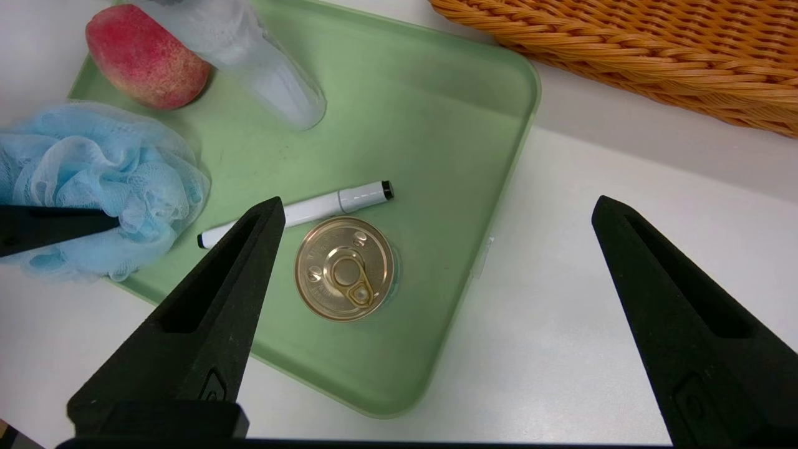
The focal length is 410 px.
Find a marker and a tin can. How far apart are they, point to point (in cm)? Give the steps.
Marker: at (341, 201), depth: about 28.5 cm
Tin can: at (347, 264), depth: about 25.8 cm
Difference across the image: about 4.2 cm
Depth difference = 28.5 - 25.8 = 2.7 cm
Total distance = sqrt(difference across the image^2 + depth difference^2) = sqrt(4.2^2 + 2.7^2) = 5.0 cm
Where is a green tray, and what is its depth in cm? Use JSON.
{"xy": [433, 94], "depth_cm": 30.2}
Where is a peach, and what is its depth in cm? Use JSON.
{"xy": [148, 64], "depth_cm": 28.5}
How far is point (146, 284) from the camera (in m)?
0.320
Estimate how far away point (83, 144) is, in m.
0.251
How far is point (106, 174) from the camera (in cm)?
25.5
